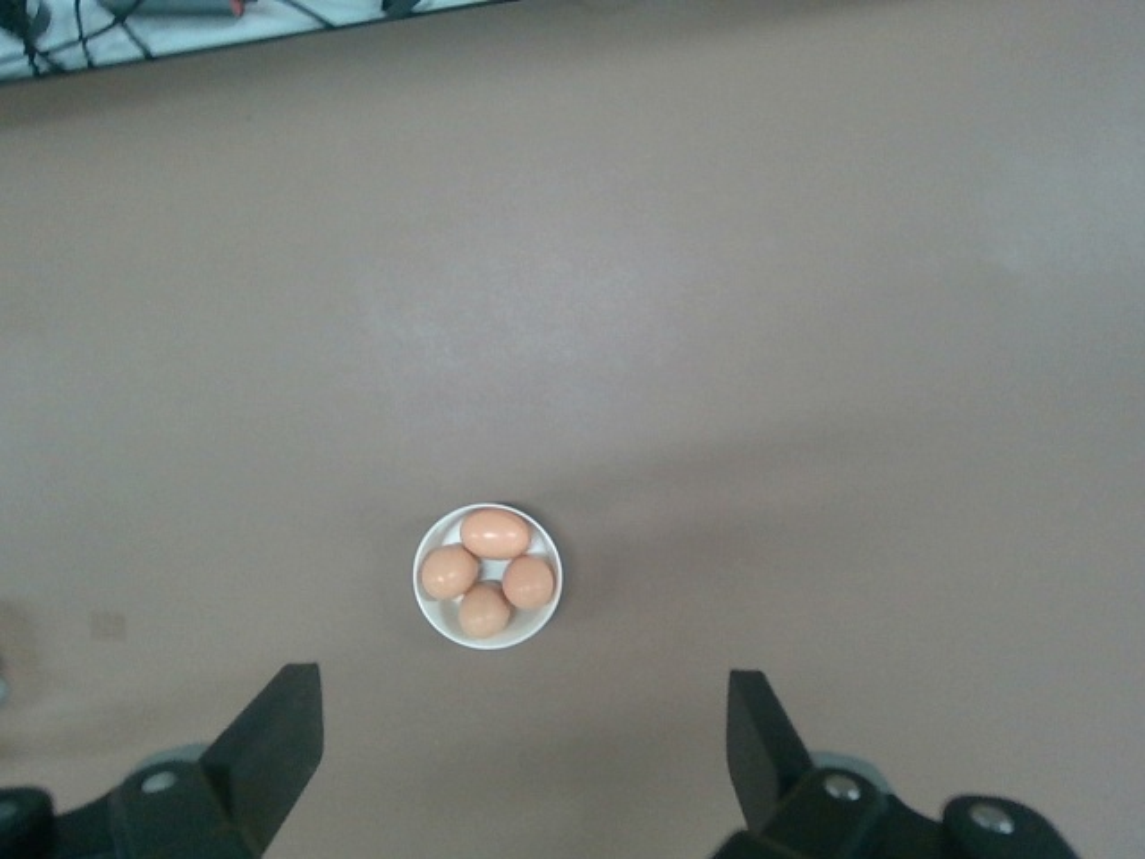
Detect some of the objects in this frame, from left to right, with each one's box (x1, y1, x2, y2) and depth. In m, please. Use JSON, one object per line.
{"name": "white bowl", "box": [413, 503, 564, 650], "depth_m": 0.565}
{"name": "brown egg", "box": [420, 544, 479, 600], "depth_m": 0.551}
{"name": "brown egg", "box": [458, 583, 512, 639], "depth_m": 0.550}
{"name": "brown egg", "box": [462, 508, 531, 560], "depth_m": 0.552}
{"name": "brown egg", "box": [503, 555, 555, 610], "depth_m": 0.551}

